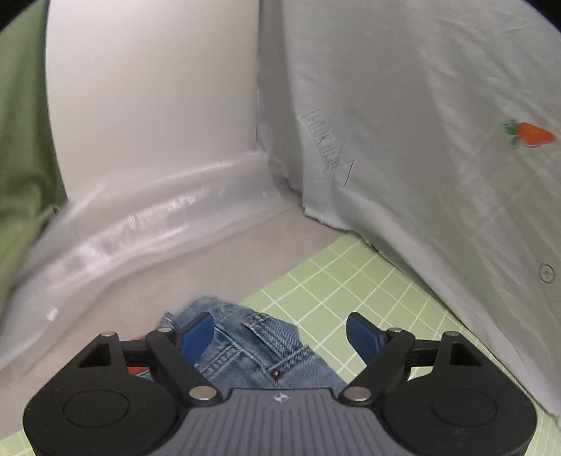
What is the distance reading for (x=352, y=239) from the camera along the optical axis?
16.62 inches

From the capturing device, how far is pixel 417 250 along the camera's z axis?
1.184 feet

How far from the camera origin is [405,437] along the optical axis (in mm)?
43

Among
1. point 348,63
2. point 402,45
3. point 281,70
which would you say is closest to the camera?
point 402,45

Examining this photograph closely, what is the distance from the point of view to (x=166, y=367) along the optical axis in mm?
71

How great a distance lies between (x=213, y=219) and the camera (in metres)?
0.397

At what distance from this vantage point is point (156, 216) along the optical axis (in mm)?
358

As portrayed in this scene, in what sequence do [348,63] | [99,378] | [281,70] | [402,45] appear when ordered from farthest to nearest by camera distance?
[281,70]
[348,63]
[402,45]
[99,378]

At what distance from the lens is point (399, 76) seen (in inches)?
10.39

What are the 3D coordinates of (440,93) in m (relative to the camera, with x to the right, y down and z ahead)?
(0.198, -0.205, 0.237)

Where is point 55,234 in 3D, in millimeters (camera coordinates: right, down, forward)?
(-316, -34, 267)

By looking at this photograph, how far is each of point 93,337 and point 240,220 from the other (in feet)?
0.899

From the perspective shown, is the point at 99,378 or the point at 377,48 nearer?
the point at 99,378

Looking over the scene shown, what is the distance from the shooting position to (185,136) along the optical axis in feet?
1.252

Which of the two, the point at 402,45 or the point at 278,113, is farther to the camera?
the point at 278,113

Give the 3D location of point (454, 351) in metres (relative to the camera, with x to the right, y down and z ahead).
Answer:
(0.065, 0.035, 0.080)

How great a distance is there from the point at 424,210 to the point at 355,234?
0.424ft

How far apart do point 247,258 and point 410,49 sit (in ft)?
1.202

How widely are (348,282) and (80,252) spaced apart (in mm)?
381

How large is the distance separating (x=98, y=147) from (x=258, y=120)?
0.986 ft

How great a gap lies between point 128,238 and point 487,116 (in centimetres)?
49.7

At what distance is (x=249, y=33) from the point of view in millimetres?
345

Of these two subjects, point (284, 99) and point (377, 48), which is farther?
point (284, 99)
